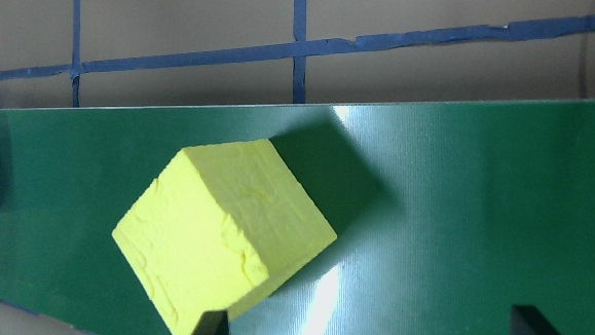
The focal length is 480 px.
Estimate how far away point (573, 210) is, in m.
0.18
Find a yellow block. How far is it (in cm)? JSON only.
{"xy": [226, 235], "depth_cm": 18.8}
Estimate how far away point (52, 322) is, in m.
0.47
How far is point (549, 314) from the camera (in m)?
0.18
